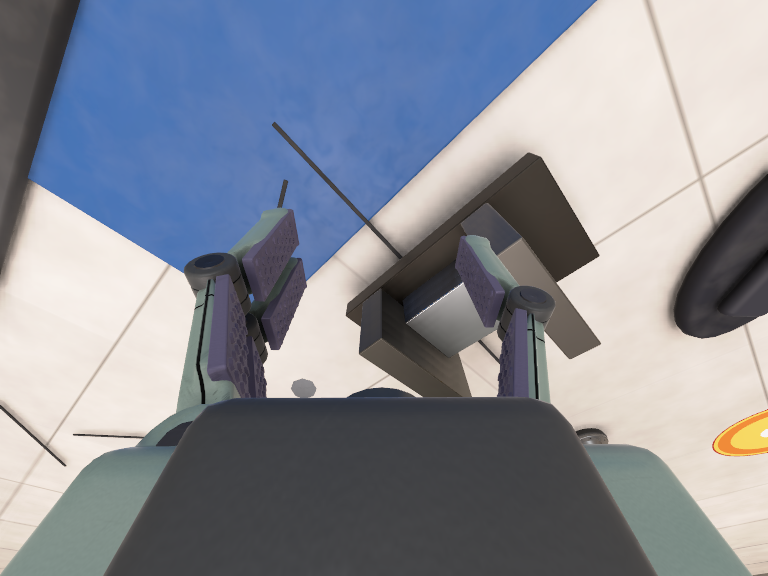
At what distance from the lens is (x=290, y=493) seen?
0.017m

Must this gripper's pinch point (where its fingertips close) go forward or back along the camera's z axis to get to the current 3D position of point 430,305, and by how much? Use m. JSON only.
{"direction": "forward", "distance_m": 0.193}

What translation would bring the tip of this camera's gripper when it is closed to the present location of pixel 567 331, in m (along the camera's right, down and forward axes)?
(0.186, 0.055, 0.146)

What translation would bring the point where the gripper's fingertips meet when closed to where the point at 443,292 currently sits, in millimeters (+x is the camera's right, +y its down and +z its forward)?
(71, 16, 189)

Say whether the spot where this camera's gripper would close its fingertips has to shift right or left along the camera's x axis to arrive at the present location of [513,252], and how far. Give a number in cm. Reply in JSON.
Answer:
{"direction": "right", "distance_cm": 10.8}

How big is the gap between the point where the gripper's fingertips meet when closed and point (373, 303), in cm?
21.3

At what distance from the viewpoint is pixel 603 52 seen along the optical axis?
11.18 inches

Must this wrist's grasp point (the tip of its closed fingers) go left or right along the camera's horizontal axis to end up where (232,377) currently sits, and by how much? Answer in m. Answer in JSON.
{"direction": "left", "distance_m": 0.030}

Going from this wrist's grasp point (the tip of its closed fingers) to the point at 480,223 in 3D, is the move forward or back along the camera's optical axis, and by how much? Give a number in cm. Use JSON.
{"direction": "forward", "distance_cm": 14.4}

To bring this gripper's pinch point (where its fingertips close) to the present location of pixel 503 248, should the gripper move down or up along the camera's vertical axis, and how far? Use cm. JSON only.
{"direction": "up", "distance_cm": 2.1}

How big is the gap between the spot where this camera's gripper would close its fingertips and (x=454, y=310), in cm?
21.8

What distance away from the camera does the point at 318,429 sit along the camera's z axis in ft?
0.068

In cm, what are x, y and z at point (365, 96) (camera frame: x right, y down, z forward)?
(-2.0, -20.4, 29.6)

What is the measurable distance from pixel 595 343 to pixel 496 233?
0.165 meters

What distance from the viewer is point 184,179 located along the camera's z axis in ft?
1.121

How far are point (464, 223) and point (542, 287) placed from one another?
102mm

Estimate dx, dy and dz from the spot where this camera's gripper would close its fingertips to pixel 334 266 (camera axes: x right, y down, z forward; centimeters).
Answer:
(-7.3, -2.2, 29.1)

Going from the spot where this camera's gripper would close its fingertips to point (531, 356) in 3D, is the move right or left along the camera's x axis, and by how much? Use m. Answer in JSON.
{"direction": "right", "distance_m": 0.042}

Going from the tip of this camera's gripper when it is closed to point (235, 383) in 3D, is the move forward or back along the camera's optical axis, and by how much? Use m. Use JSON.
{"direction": "back", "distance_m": 0.072}
